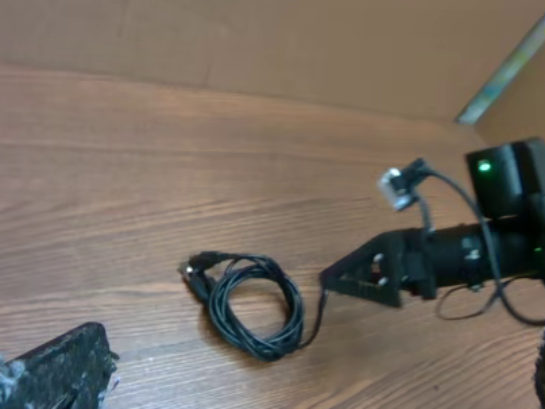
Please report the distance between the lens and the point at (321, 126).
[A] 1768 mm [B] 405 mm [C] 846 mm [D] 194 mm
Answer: [C] 846 mm
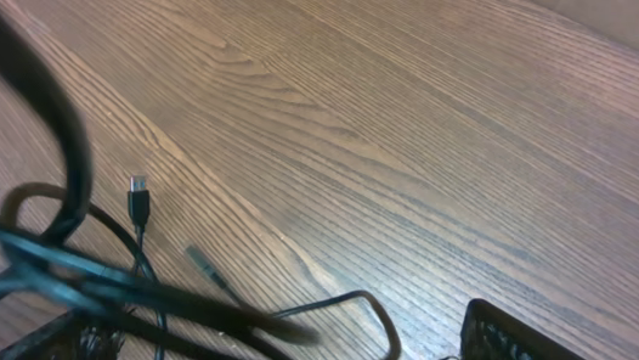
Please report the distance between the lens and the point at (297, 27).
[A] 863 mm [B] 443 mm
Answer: [B] 443 mm
